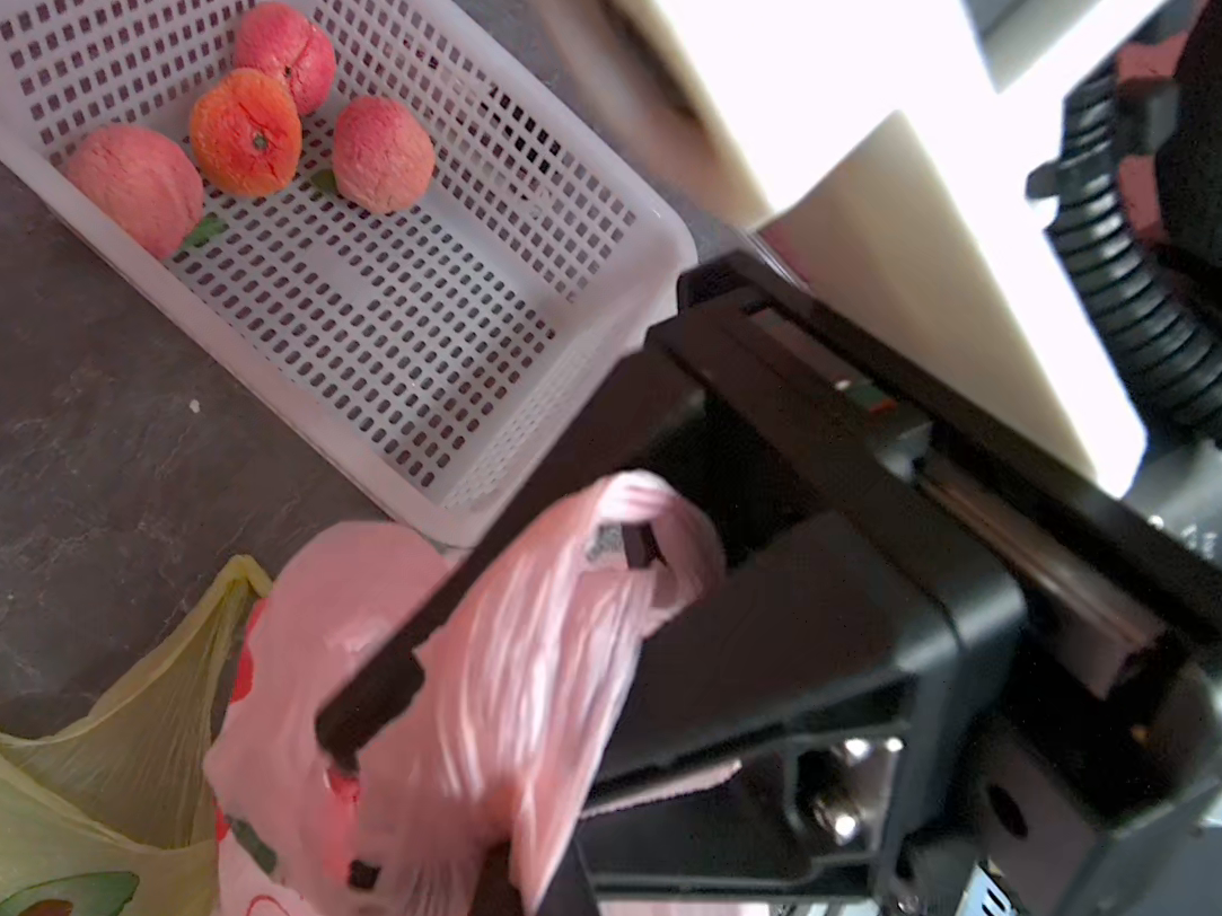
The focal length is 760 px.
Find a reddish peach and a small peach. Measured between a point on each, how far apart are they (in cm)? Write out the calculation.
Reddish peach: pixel (287, 46), depth ≈ 46.9 cm
Small peach: pixel (242, 126), depth ≈ 43.3 cm
Gap across the image ≈ 6.2 cm
Depth gap = 46.9 − 43.3 = 3.6 cm
Straight-line distance = √(gap across the image² + depth gap²) = √(6.2² + 3.6²) = 7.2 cm
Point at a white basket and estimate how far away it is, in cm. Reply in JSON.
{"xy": [422, 333], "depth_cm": 49.3}
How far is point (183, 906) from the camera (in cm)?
32.2
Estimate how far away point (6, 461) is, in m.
0.378
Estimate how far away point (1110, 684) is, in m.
0.086
